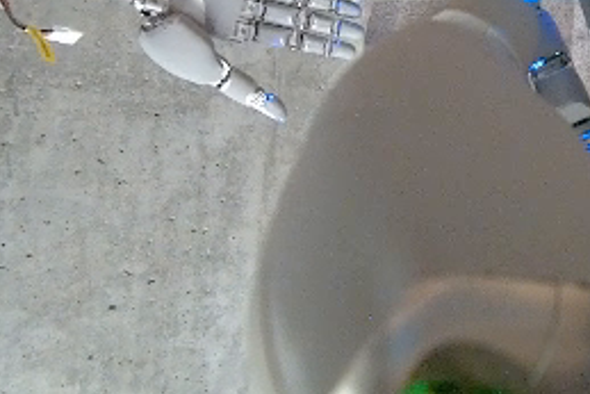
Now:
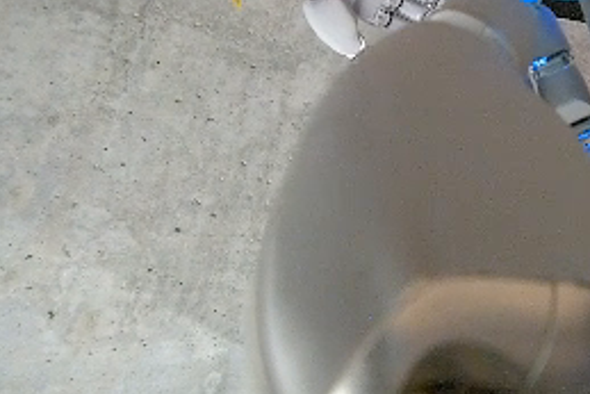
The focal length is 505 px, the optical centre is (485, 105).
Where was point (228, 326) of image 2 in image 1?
[195, 389]
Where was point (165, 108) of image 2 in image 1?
[64, 183]
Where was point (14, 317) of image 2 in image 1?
out of view
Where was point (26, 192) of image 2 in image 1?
out of view
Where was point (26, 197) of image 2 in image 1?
out of view
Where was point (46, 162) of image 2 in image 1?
out of view
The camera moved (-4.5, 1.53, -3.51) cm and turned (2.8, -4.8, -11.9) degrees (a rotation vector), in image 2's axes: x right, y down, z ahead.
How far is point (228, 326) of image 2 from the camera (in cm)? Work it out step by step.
Match in image 1: (195, 389)
Lens distortion: small, but non-square pixels can throw off triangulation
Depth ≈ 96.4 cm
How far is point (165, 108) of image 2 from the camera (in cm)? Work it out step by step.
Match in image 1: (64, 183)
Lens distortion: small, but non-square pixels can throw off triangulation
Depth ≈ 82.0 cm
